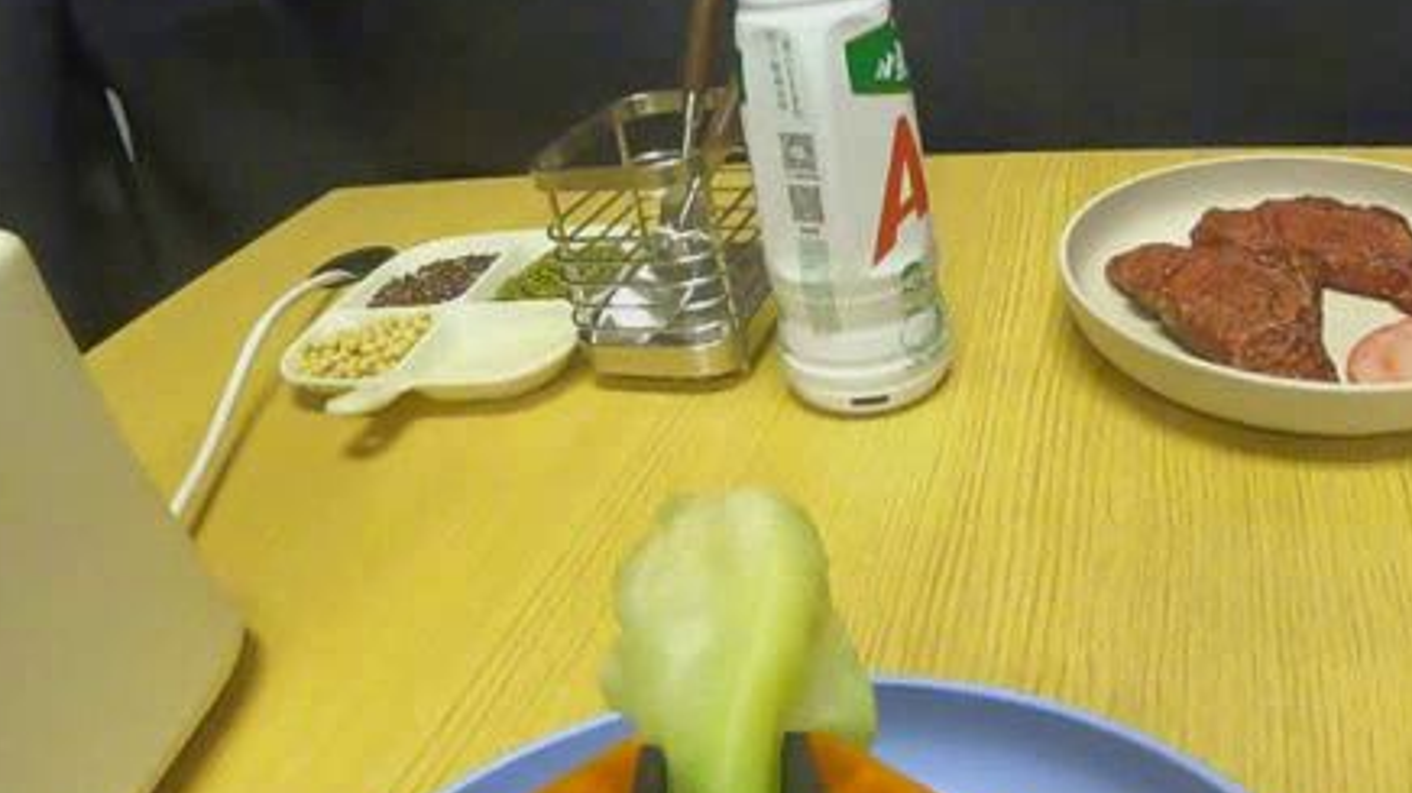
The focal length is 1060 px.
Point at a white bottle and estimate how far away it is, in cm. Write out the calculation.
Position in the image: (840, 166)
Endpoints: (750, 160), (917, 133)
Size in pixels = sqrt((917 - 750)^2 + (160 - 133)^2) = 169 px
Real size ≈ 5.5 cm
Depth = focal length * real size / size in pixels = 1060 * 5.5 / 169 = 34.5 cm
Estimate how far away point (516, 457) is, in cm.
40.0
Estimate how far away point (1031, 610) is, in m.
0.270
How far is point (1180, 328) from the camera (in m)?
0.361
